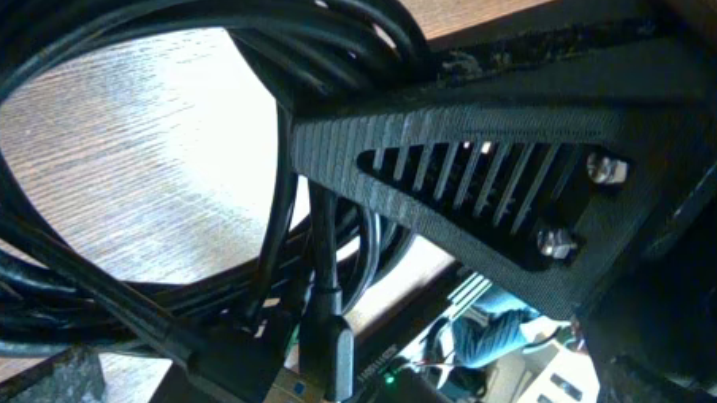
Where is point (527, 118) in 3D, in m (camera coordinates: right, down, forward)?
(0.031, -0.015, 0.095)

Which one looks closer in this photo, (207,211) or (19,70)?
(19,70)

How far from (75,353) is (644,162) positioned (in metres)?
0.107

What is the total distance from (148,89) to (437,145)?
0.112m

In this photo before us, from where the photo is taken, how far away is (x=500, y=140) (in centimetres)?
9.9

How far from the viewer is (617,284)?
0.375 feet

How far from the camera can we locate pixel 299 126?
0.100 metres

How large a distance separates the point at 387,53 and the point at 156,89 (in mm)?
105

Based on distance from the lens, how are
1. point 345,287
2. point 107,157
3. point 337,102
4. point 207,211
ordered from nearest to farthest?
point 337,102 < point 345,287 < point 107,157 < point 207,211

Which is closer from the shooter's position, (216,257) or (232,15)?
(232,15)

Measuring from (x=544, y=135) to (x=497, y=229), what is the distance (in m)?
0.026

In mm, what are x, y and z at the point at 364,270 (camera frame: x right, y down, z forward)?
(1, 18, 131)

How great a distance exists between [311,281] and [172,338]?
0.114 feet

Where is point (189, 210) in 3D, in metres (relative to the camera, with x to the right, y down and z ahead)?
(-0.069, 0.004, 0.210)

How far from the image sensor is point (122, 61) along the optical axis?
160mm

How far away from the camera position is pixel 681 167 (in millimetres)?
95

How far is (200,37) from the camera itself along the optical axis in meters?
0.176

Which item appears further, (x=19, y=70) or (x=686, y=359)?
(x=686, y=359)

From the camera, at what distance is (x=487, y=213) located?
4.48 inches

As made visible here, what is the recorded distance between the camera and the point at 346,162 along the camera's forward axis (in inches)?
4.08

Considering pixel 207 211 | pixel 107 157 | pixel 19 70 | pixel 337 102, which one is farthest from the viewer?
pixel 207 211

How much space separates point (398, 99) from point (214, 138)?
0.399ft

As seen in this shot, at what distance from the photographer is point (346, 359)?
0.125m
